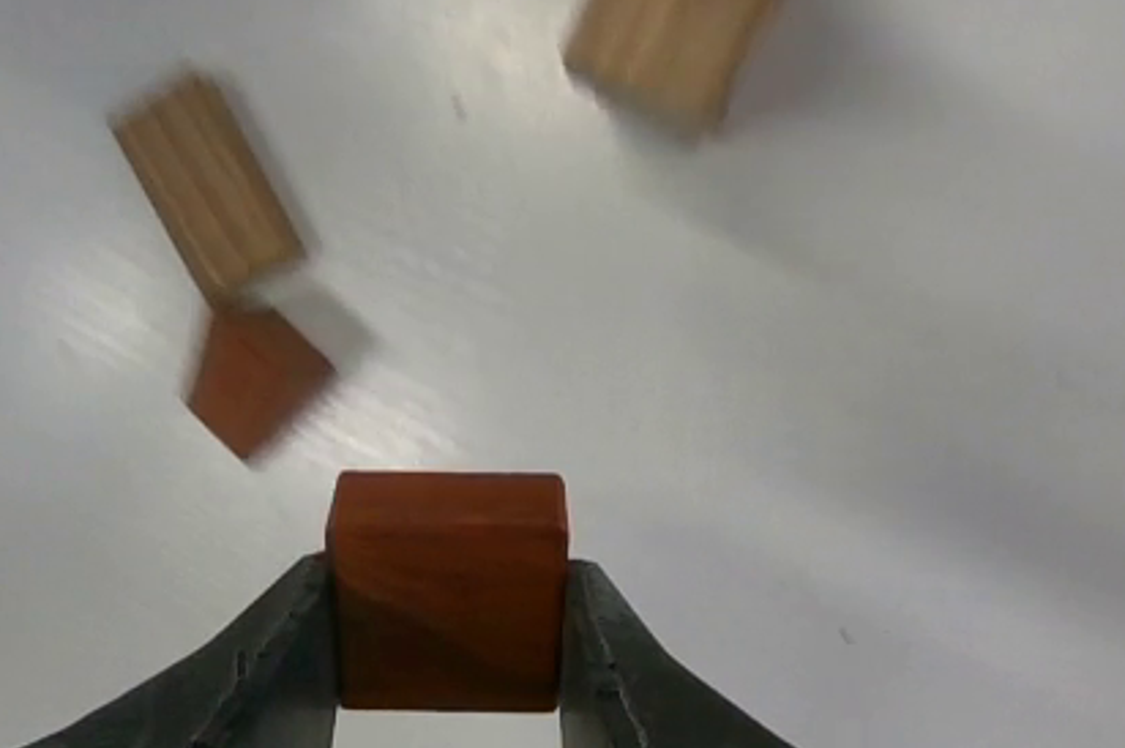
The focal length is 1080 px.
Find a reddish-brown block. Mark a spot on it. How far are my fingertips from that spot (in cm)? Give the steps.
Where the fingertips would meet: pixel (450, 586), depth ≈ 14.9 cm
Reddish-brown block: pixel (451, 561), depth ≈ 13.5 cm
Forward = object depth − fingertip depth = 13.5 − 14.9 = -1.4 cm
Right of the fingertips ≈ 0.1 cm
Down from the fingertips ≈ -0.5 cm
Distance = √(forward² + right² + down²) = √((-1.4)² + 0.1² + (-0.5)²) = 1.5 cm
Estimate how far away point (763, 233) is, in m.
0.291
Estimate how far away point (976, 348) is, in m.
0.287
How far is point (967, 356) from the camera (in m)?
0.287
